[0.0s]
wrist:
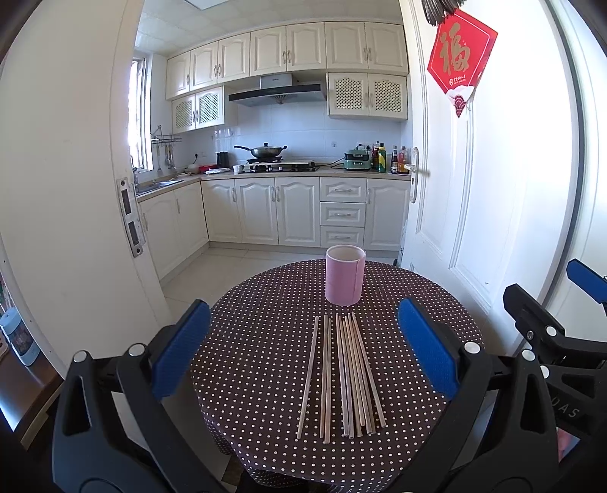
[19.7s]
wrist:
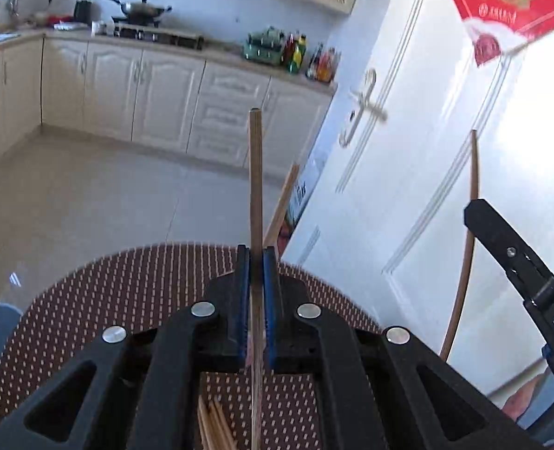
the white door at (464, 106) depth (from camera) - 42.7 cm
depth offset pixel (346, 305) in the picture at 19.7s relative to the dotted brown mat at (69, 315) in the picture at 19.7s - 17.4 cm
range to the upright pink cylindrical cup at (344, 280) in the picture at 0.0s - 44.9 cm
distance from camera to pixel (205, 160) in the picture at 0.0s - 259.3 cm
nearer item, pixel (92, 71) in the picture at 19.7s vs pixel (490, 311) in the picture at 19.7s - Pixel (490, 311) in the picture at 19.7s
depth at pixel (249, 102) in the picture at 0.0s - 205.3 cm
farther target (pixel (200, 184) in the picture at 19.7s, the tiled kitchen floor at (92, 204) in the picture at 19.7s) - Pixel (200, 184) in the picture at 19.7s
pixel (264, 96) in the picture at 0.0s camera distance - 187.7 cm
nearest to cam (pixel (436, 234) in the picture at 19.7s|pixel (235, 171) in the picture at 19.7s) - Pixel (436, 234) in the picture at 19.7s
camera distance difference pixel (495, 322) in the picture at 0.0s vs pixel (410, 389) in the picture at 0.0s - 13.1 cm
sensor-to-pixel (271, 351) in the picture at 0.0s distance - 36.0 cm
